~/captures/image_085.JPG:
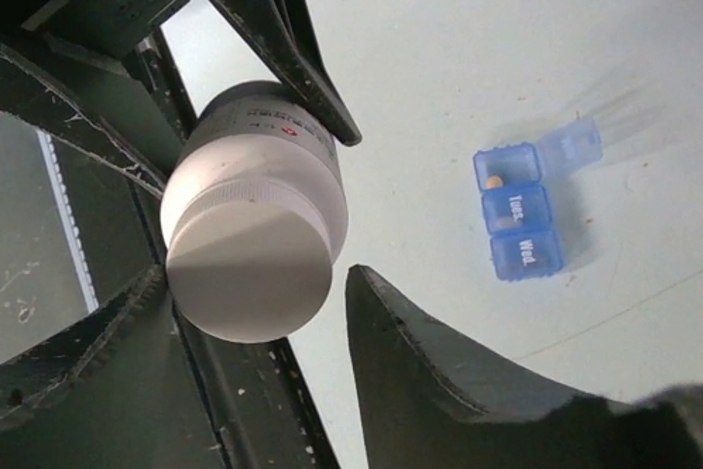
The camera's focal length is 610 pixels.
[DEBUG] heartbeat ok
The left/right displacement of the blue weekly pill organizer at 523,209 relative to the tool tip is 0.163 m right.
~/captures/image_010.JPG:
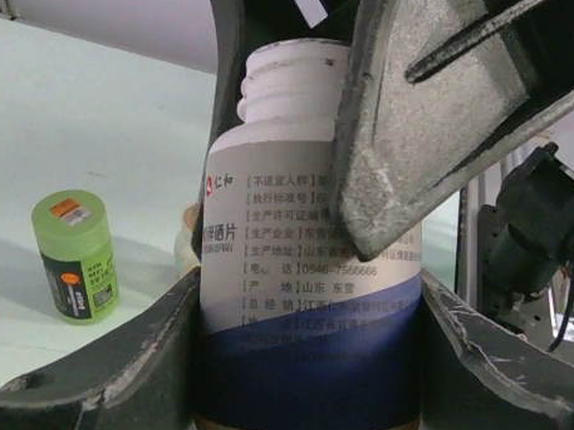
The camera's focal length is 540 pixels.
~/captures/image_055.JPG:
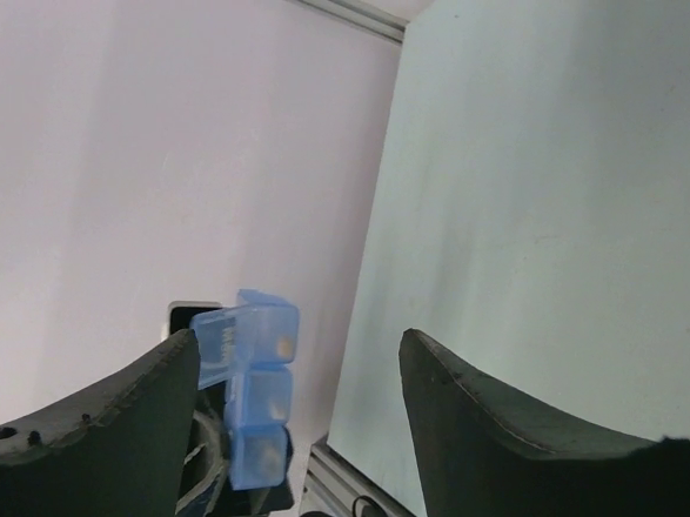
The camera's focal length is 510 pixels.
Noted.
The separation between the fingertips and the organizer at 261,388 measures 0.075 m.
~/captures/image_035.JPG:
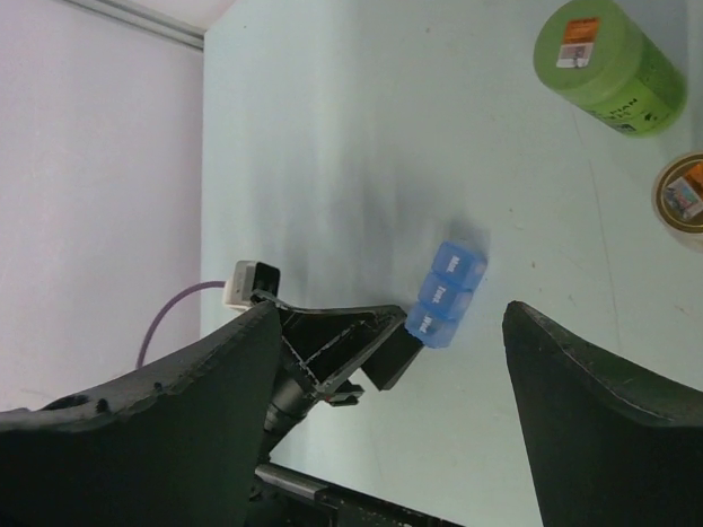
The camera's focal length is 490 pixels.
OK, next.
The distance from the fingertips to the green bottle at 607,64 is 0.176 m.
